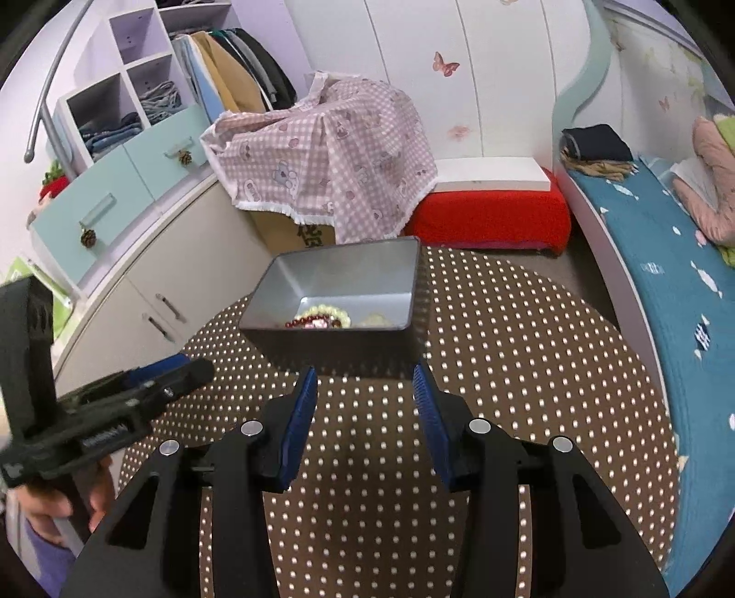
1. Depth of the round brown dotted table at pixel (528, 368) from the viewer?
It's roughly 7.5 inches from the lens.
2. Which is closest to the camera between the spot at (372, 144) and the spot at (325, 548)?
That's the spot at (325, 548).
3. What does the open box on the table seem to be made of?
Grey metal, by its look
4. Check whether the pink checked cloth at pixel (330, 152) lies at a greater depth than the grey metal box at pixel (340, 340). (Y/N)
Y
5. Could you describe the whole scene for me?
This looks like a child's bedroom, with a brown table covered in white dots in front and an open grey box holding beaded jewellery on it. Behind it are shelves with folded and hanging clothes, a pink checked cloth draped over something, and a red bench-like seat. A bed with blue bedding runs along the right side, and black gripper parts show at the bottom and left.
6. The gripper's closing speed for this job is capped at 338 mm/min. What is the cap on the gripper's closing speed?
338 mm/min
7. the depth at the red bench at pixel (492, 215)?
Approximately 42.7 inches.
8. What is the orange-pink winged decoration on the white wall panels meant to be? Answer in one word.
Butterfly
